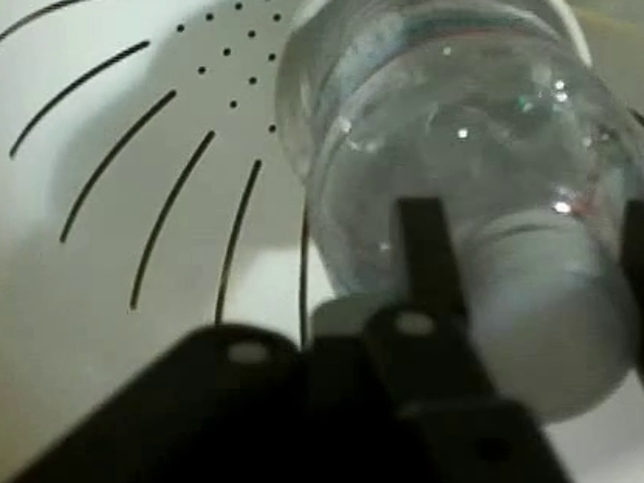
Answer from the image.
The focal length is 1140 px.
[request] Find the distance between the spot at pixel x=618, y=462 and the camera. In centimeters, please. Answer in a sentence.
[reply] The camera sees the spot at pixel x=618, y=462 at a depth of 31.8 centimeters.
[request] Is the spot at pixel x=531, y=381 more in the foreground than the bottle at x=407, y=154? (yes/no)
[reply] yes
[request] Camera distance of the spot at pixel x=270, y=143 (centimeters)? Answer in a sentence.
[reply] The z-distance from the camera to the spot at pixel x=270, y=143 is 39.6 centimeters.
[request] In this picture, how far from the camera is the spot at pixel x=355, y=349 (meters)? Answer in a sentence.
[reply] The spot at pixel x=355, y=349 is at a depth of 0.130 meters.
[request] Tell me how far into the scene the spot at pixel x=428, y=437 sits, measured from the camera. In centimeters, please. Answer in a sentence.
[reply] Relative to the camera, the spot at pixel x=428, y=437 sits at a depth of 10.0 centimeters.
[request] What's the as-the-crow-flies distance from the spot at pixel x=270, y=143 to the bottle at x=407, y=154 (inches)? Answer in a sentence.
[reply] Measured in 3D, the distance from the spot at pixel x=270, y=143 to the bottle at x=407, y=154 is 8.3 inches.
